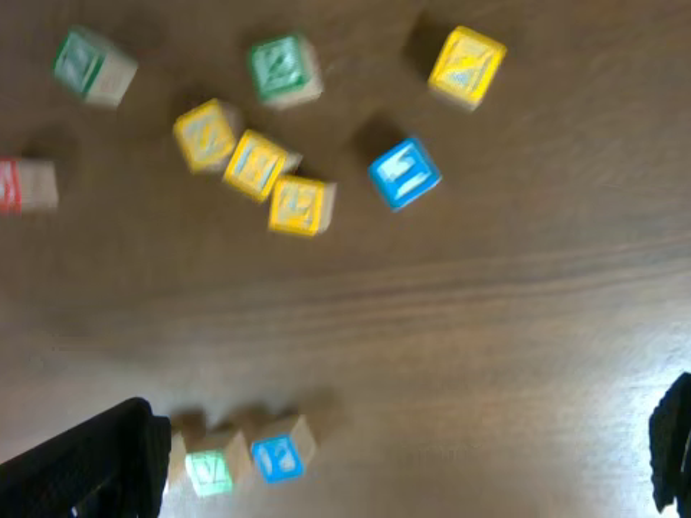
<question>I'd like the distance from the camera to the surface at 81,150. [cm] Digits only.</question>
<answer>35.1</answer>
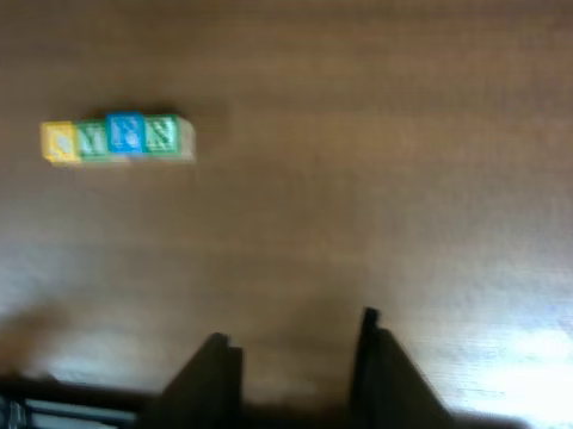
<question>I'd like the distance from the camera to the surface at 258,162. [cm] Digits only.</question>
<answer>32.2</answer>
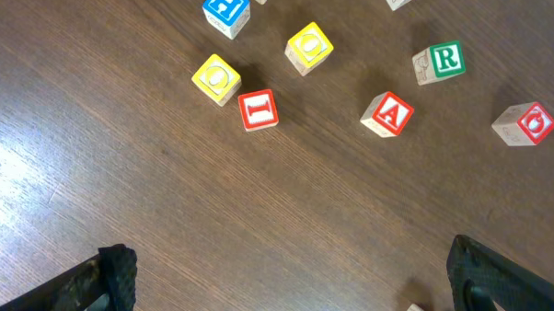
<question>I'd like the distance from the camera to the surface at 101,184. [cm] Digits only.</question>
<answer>28.0</answer>
